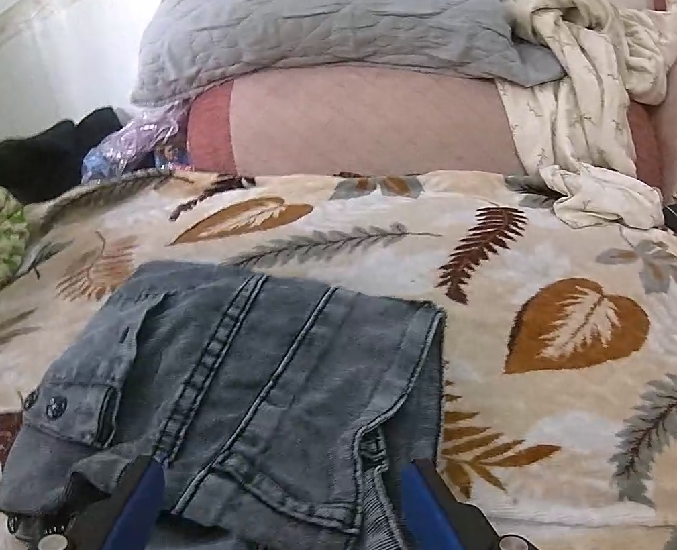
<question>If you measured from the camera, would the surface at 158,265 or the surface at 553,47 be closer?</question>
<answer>the surface at 158,265</answer>
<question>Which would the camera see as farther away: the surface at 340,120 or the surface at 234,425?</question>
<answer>the surface at 340,120</answer>
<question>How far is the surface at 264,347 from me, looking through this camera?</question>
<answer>21 cm</answer>
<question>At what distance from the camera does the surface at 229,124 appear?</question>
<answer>60 cm</answer>
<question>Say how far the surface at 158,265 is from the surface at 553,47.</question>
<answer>60 cm</answer>
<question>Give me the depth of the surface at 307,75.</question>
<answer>58 cm</answer>
